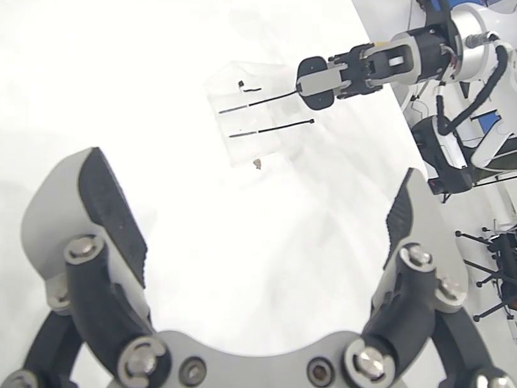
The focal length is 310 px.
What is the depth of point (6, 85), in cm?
18.3
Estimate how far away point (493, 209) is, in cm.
387.2
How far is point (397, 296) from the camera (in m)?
0.07
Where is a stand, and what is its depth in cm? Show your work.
Location: (253, 72)
Edges: (231, 62), (281, 148)
Size in pixels = √((281 − 231)² + (148 − 62)²) = 99 px
Actual size ≈ 11.5 cm
Depth = focal length × actual size / size in pixels = 310 × 11.5 / 99 = 36.0 cm
